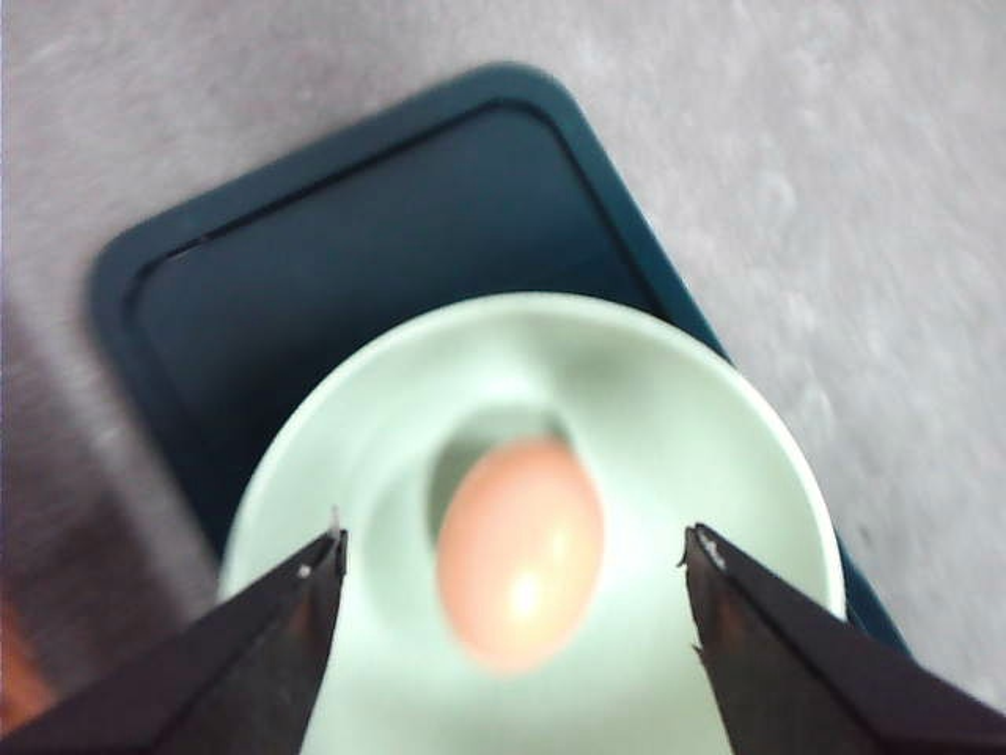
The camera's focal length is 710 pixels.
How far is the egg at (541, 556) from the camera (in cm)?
19.9
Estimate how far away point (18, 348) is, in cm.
21.4
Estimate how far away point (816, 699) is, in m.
0.082
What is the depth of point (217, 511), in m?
0.208
